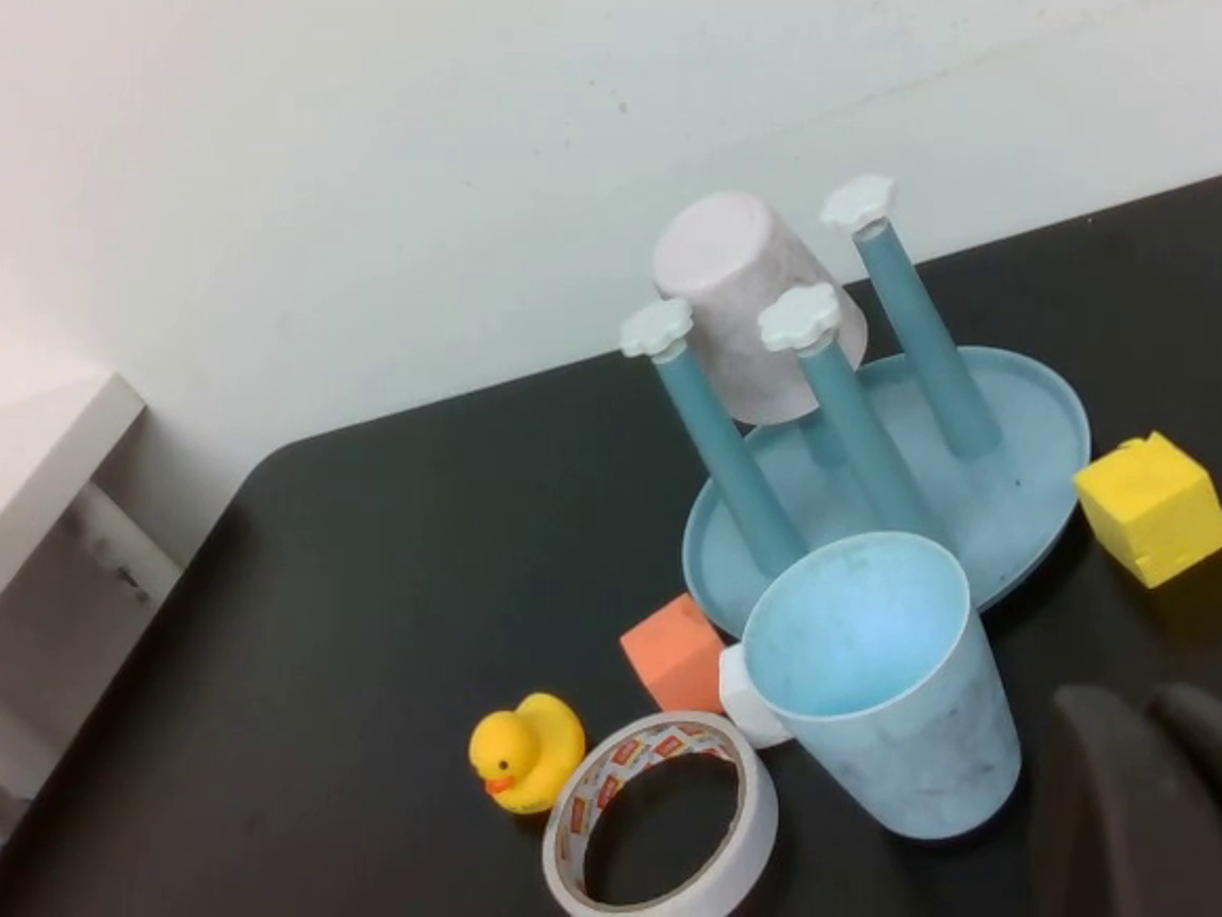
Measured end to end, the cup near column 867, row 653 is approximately 10 centimeters.
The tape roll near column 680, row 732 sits 48 centimeters from the camera.
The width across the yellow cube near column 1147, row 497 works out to 5 centimeters.
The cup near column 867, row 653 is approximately 6 centimeters in width.
